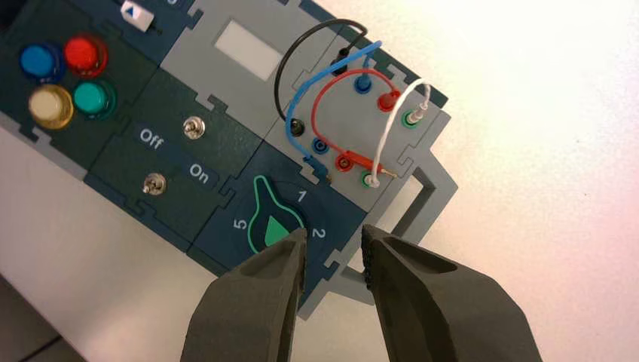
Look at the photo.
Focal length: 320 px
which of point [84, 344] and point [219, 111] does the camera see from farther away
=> Point [84, 344] is farther.
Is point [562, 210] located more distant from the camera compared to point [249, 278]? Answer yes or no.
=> Yes
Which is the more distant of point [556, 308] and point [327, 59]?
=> Farther: point [556, 308]
